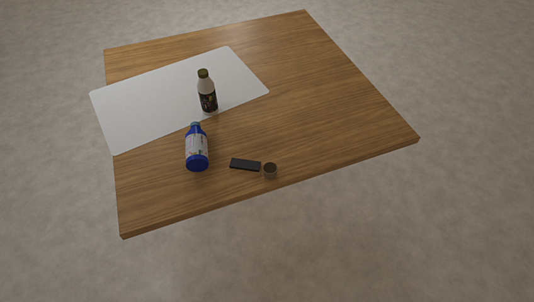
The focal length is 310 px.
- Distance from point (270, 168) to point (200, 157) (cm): 19.0
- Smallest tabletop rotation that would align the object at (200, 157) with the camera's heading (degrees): 10
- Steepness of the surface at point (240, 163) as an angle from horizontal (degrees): 1
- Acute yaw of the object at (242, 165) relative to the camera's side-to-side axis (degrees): 10
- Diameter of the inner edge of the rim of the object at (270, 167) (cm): 3.6
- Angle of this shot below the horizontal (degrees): 52
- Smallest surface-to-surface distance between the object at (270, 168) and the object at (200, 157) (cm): 14.5
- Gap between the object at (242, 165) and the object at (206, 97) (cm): 18.8
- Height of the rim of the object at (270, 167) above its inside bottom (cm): 2.5
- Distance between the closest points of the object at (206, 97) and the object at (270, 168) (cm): 26.6
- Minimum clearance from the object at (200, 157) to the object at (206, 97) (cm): 6.3
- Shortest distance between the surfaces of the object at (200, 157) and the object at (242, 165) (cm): 5.5
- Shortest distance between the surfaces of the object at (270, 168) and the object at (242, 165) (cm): 1.2
